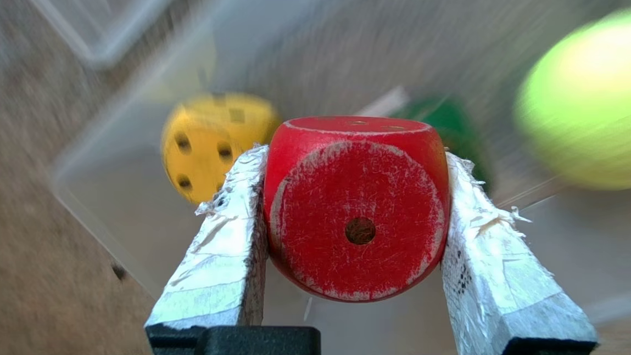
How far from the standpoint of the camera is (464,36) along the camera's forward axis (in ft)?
0.608

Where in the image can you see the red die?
(356,210)

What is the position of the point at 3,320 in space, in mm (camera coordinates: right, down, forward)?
(-339, 156, 384)

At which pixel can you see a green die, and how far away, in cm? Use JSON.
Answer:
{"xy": [450, 119], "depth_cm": 20.1}

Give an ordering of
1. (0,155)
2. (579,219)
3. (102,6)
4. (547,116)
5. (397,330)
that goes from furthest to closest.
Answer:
(0,155)
(397,330)
(102,6)
(579,219)
(547,116)

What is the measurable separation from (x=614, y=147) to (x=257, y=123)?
154 mm

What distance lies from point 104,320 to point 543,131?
392mm

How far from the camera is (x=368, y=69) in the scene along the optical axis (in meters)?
0.202

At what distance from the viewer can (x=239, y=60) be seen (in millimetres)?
219

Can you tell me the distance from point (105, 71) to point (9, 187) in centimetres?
16.1

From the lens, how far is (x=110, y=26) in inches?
9.17

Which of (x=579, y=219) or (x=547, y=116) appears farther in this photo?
(x=579, y=219)

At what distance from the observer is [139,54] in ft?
0.772

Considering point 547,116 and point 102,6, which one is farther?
point 102,6

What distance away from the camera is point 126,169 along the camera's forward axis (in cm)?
27.2

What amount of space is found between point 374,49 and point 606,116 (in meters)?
0.112

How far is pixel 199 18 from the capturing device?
8.54 inches

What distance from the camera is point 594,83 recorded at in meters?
0.133

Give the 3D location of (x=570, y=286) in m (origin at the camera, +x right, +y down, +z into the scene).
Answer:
(0.160, 0.068, 0.218)

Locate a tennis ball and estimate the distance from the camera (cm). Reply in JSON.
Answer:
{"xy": [598, 97], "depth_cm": 13.4}
